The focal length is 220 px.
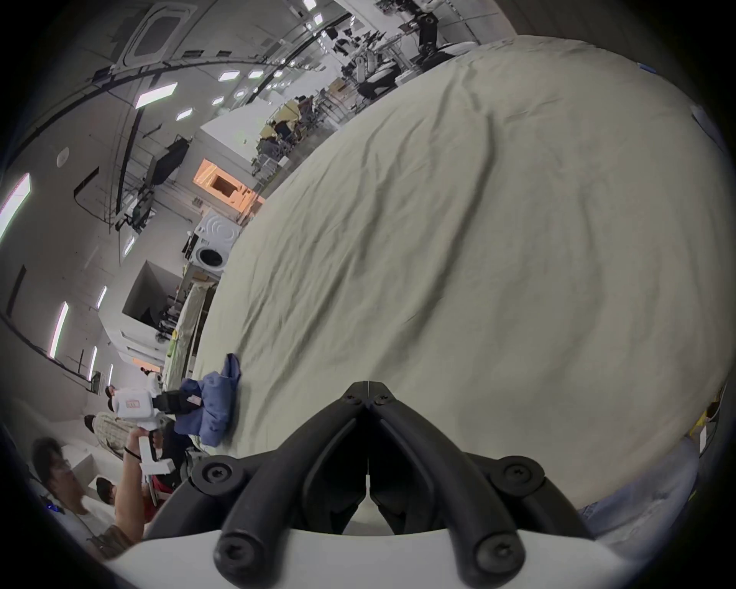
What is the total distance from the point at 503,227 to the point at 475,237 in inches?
1.03

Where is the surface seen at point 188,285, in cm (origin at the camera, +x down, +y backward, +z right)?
(-14.6, -268.4, -283.4)

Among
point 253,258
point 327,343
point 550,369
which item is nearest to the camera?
point 550,369

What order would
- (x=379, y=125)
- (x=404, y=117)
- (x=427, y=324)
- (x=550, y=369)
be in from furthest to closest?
1. (x=379, y=125)
2. (x=404, y=117)
3. (x=427, y=324)
4. (x=550, y=369)

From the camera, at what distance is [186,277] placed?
255.6cm

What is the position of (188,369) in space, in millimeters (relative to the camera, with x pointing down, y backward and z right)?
(554, -1193, -1334)

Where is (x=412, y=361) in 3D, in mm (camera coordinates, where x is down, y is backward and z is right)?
(52, -163, 35)

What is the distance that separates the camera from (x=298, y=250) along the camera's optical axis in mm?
388

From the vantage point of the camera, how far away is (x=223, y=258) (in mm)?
2513

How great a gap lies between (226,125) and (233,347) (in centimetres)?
863.5

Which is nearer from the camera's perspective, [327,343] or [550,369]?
[550,369]

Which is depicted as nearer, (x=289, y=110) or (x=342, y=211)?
(x=342, y=211)

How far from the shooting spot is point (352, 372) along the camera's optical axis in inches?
7.63

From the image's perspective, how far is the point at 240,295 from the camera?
0.548 metres

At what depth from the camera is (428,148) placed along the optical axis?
0.271 metres

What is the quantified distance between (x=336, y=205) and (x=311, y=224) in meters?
0.068

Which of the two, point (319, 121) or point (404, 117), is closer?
point (404, 117)

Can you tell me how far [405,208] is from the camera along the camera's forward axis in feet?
0.802

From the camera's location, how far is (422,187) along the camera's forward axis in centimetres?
24.1

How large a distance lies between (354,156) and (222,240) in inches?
108.73

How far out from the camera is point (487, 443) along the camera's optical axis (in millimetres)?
103

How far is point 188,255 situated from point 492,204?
132.06 inches

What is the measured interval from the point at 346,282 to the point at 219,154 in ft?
26.601
